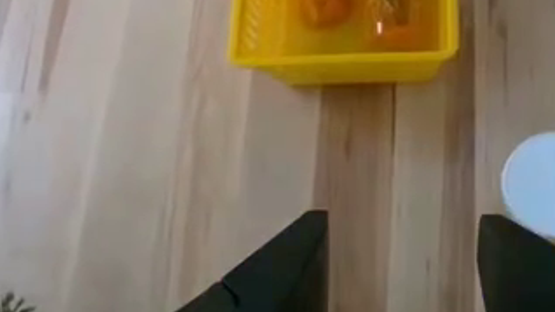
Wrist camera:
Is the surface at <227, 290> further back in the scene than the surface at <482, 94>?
Nope.
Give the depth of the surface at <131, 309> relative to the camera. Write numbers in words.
Thirty-two centimetres.
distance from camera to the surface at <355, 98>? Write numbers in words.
Thirty-two centimetres.
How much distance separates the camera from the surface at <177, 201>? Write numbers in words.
Thirty-four centimetres.
